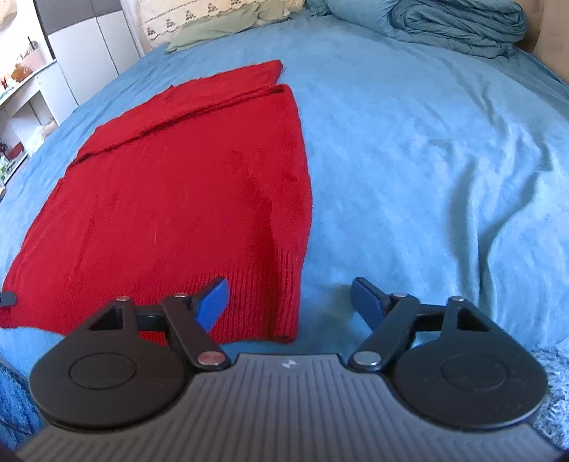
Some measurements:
Input: Depth to the spot at (99, 121), please.
A: 0.32 m B: 0.59 m
Output: B
Input: What is the depth value of the spot at (480, 167)?
A: 0.20 m B: 0.10 m
Output: A
Input: Looking from the camera, how much further away is the spot at (358, 141) than the spot at (364, 296)?
A: 0.14 m B: 0.21 m
Output: A
Input: The spot at (271, 235): less than 0.45 m from camera?
A: No B: Yes
Output: B
Input: How far off is the spot at (134, 164) from whoever took this picture?
A: 0.33 m B: 0.51 m
Output: A
